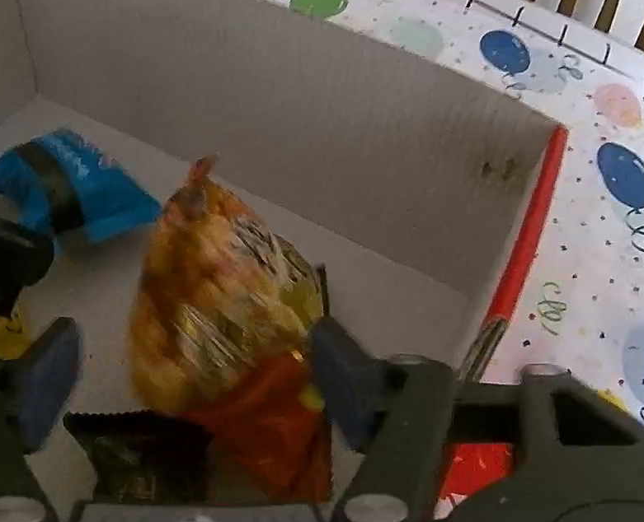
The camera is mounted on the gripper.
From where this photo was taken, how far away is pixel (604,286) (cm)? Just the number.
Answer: 29.4
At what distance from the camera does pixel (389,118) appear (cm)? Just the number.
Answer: 23.1
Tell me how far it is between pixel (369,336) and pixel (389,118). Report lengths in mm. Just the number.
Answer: 90
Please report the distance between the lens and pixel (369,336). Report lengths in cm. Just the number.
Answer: 25.9
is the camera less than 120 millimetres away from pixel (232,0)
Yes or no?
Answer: no
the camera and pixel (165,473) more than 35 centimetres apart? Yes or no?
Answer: no
